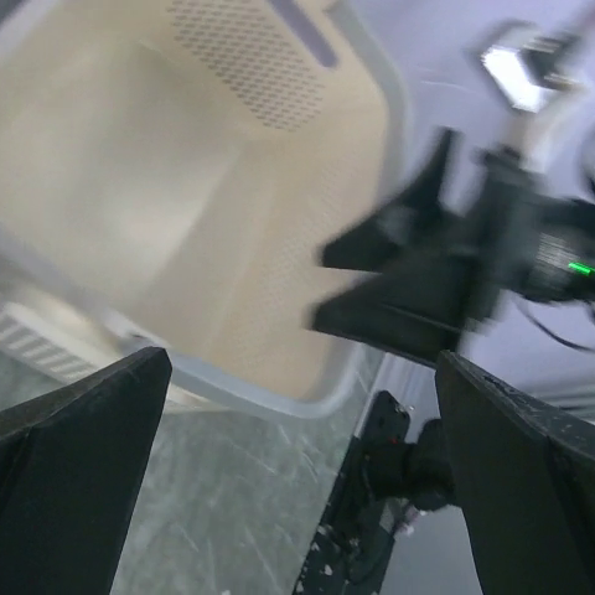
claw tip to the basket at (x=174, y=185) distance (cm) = 39.6
